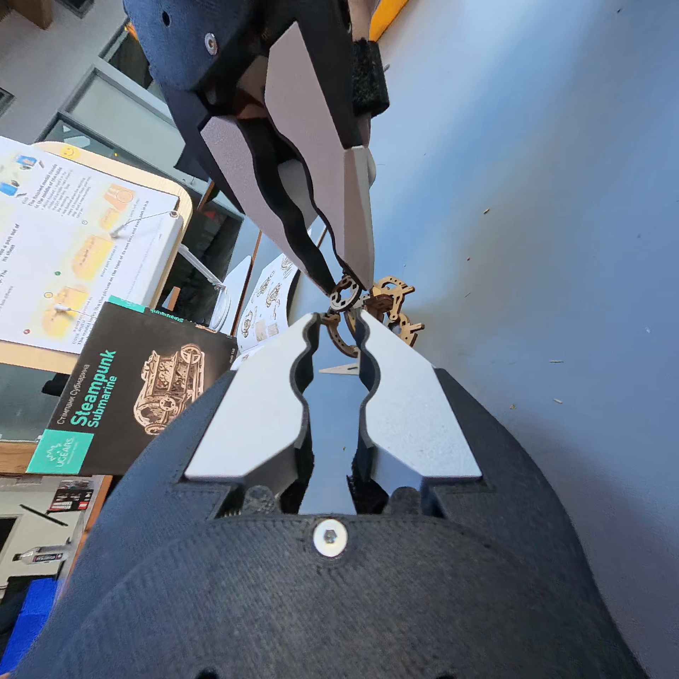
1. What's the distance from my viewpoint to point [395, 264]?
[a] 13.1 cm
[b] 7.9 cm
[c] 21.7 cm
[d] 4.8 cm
[c] 21.7 cm
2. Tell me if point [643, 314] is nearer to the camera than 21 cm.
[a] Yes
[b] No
[a] Yes
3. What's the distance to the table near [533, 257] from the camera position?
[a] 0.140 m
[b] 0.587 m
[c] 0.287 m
[a] 0.140 m
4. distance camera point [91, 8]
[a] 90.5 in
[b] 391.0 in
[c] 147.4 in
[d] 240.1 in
[c] 147.4 in
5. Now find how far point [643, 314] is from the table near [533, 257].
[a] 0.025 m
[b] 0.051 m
[b] 0.051 m
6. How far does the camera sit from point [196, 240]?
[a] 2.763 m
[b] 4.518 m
[b] 4.518 m
